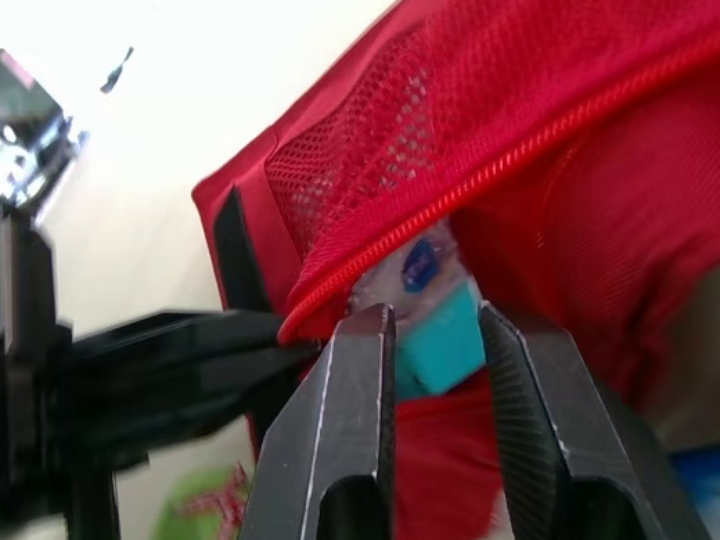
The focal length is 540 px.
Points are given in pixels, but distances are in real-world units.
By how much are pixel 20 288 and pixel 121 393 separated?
1.46 inches

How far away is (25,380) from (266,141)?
125mm

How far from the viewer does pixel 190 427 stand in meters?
0.144

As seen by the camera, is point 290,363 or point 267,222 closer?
point 290,363

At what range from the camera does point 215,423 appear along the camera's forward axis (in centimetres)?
14.6

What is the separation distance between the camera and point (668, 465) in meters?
0.058

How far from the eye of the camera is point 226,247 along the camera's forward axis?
0.699 ft

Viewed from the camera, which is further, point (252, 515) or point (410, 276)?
point (410, 276)

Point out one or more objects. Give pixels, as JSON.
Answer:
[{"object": "small teal packet", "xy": [441, 345]}]

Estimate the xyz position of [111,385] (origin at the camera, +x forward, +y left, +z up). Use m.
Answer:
(0.145, 0.066, -0.031)

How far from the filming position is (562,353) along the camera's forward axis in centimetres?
7.2

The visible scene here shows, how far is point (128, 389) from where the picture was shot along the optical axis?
0.144 meters

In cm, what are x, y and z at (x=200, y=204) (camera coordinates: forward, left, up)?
(25.6, 7.4, 3.0)

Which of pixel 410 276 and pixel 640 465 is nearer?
pixel 640 465

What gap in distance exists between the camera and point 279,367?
141 mm

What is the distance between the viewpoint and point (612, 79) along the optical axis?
8.9 cm

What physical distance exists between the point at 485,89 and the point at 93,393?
12.4 centimetres

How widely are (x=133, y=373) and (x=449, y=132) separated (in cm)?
10.2
